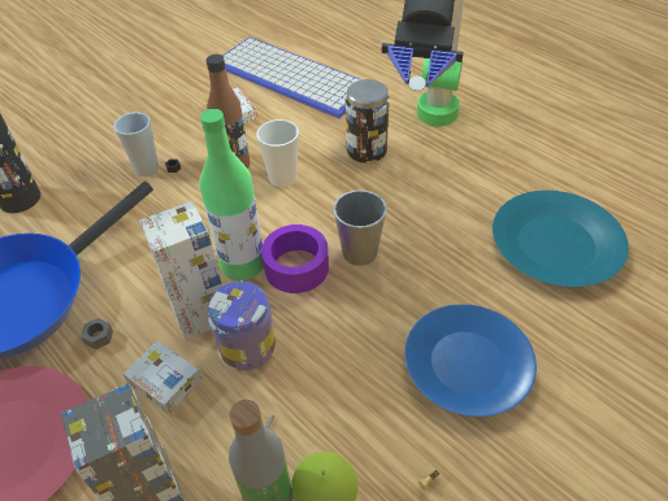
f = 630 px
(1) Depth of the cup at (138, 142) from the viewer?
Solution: 1132 millimetres.
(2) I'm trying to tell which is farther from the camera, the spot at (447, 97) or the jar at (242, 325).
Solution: The spot at (447, 97).
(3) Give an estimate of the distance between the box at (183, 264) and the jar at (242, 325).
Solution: 113 millimetres.
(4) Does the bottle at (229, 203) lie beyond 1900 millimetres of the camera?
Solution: Nope.
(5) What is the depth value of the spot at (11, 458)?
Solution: 834 millimetres.
